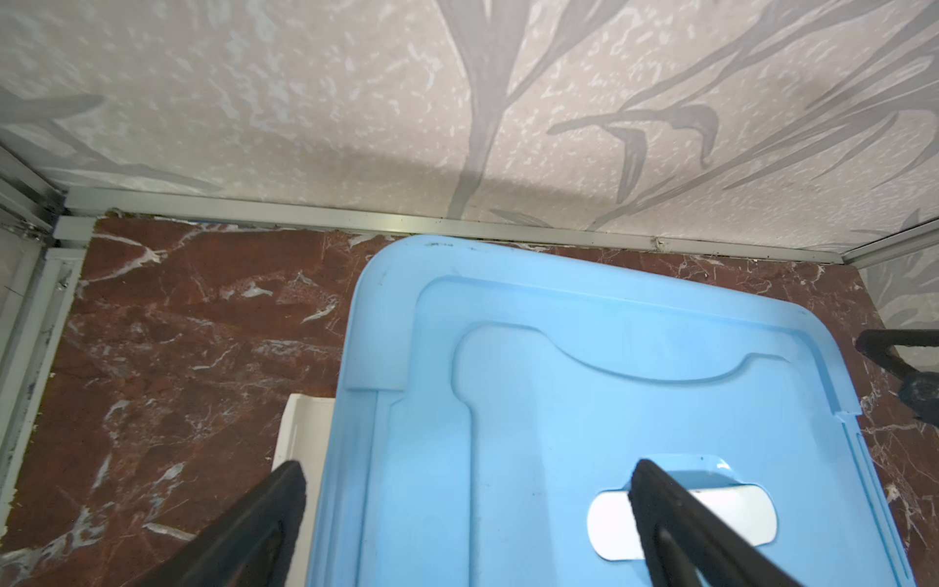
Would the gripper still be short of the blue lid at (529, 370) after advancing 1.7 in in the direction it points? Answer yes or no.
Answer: yes
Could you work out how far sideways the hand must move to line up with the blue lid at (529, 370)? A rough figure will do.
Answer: Roughly 0.03 m to the right.
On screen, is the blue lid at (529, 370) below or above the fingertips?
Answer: The blue lid at (529, 370) appears above the fingertips in the photo.
